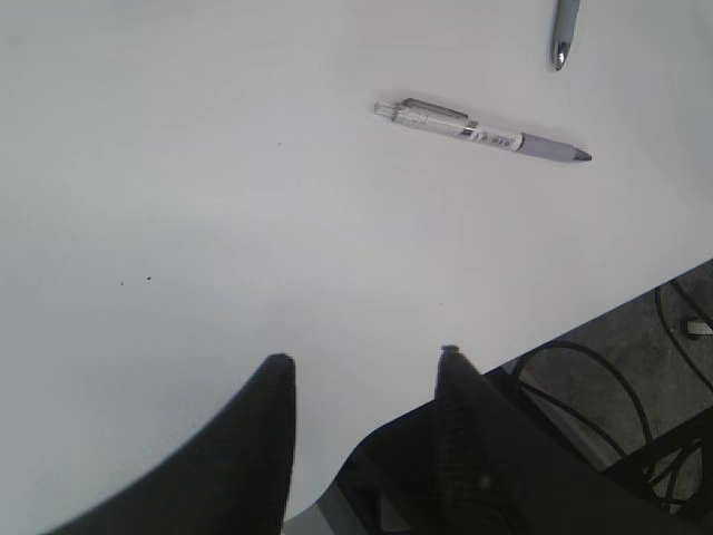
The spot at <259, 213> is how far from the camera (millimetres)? ~300 millimetres
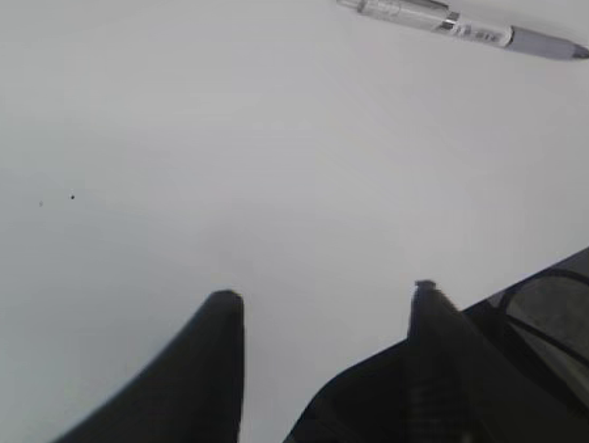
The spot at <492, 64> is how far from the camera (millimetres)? ~337 millimetres
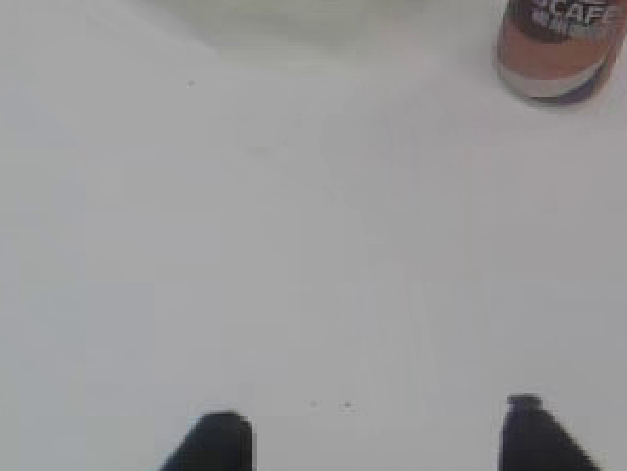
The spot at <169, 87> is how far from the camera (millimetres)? ~480 millimetres
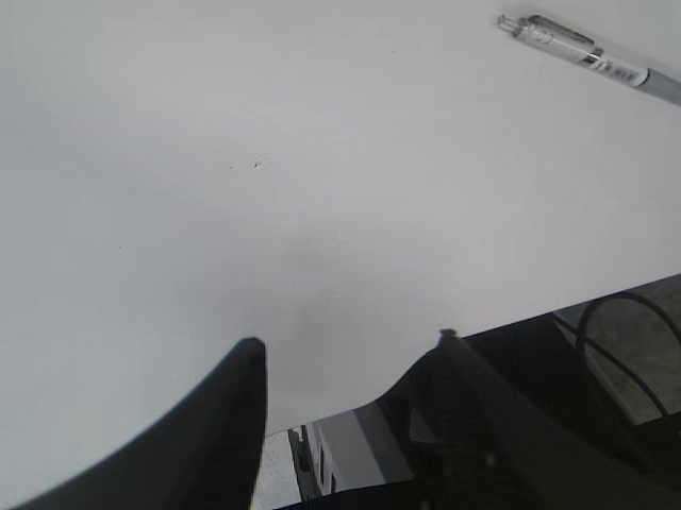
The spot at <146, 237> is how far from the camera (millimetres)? ~279 millimetres
